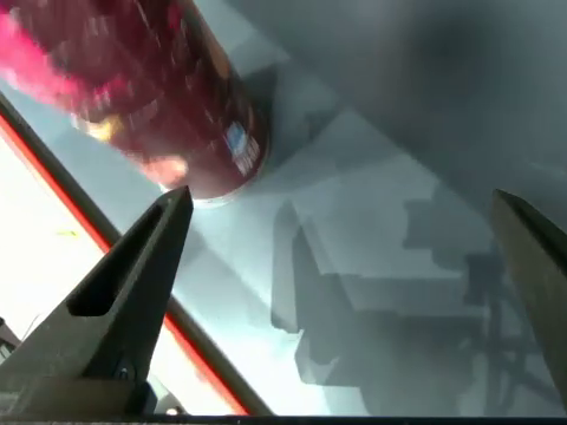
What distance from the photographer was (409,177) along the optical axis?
0.216 m

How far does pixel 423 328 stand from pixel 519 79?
161 millimetres

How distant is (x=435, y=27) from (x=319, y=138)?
0.108 metres

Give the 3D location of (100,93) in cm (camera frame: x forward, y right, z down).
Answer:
(12.2, -5.5, -3.6)

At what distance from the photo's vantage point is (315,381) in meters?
0.194

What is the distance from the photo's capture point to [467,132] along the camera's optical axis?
219 mm

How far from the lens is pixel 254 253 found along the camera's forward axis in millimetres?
217

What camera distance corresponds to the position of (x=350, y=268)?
207mm

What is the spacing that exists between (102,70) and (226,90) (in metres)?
0.061

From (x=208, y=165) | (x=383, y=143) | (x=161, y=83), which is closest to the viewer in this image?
(x=161, y=83)

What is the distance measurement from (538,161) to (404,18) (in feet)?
0.407

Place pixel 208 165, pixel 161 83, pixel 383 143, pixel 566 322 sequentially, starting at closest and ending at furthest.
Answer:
pixel 566 322 → pixel 161 83 → pixel 208 165 → pixel 383 143

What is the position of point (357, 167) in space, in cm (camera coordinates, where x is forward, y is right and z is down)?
(22.3, 4.3, -2.7)

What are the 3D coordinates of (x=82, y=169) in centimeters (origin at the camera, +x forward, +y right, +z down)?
(24.7, -12.3, -2.7)

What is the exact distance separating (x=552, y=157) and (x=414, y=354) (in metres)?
0.137

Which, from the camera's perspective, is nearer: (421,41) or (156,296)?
(156,296)

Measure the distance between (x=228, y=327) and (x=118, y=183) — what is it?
0.361 feet

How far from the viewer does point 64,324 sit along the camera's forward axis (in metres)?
0.077

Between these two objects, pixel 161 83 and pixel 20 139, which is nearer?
pixel 161 83

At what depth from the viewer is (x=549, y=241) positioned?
0.299 feet

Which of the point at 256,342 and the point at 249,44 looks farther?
the point at 249,44

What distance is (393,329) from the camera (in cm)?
19.5

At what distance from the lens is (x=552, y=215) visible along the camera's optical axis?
0.199 meters
